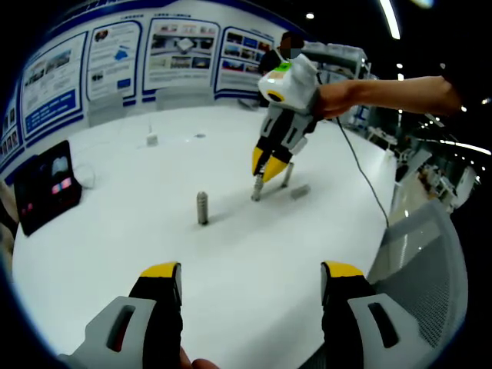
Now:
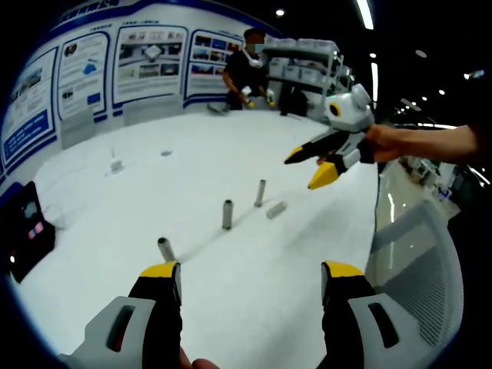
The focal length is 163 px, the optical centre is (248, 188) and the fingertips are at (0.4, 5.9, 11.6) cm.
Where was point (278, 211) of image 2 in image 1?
[302, 194]
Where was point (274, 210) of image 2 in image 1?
[298, 192]
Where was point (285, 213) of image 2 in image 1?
[308, 197]
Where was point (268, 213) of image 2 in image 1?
[293, 194]
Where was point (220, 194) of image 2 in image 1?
[247, 174]
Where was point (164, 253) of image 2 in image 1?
[199, 209]
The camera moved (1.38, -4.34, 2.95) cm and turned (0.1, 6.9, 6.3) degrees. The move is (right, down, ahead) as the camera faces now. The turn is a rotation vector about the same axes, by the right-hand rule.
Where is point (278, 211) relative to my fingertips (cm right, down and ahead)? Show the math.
Same point in image 1: (302, 194)
Lens distortion: small
Corrected for the turn = (302, 194) rotated by (-0.1, -6.9, -6.3) degrees = (281, 189)
Disparity in y = 189 - 211 = -22 px
Pixels from centre = 189 - 188 = 1 px
Depth = (focal length * move down - pixels from centre * move ahead) / disparity = (163 * (-4.34) - 1 * 2.95) / (-22) = (-707.42 - 2.95) / (-22) = -710.37 / (-22) = 32.3 cm
Right of the camera ≈ 6.1 cm
Down from the camera ≈ 4.7 cm
Offset = (right, down, depth) - fingertips = (6.1, 4.7, 32.3) - (0.4, 5.9, 11.6) = (5.7, -1.2, 20.7) cm
If I closed now, would that point be between the fingertips? no
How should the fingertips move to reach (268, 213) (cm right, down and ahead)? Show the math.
Same point in image 1: (293, 194)
Lens distortion: small
Corrected for the turn = (293, 194) rotated by (-0.1, -6.9, -6.3) degrees = (273, 190)
Disparity in y = 190 - 213 = -23 px
Pixels from centre = 190 - 188 = 2 px
Depth = (focal length * move down - pixels from centre * move ahead) / disparity = (163 * (-4.34) - 2 * 2.95) / (-23) = (-707.42 - 5.9) / (-23) = -713.32 / (-23) = 31.0 cm
Right of the camera = (x - centre x) * depth / focal length = (268 - 248) * 31.0 / 163 = 3.8 cm
Down from the camera = (y - centre y) * depth / focal length = (213 - 188) * 31.0 / 163 = 4.8 cm
Offset = (right, down, depth) - fingertips = (3.8, 4.8, 31.0) - (0.4, 5.9, 11.6) = (3.4, -1.1, 19.4) cm
If I closed now, would that point be between the fingertips? no
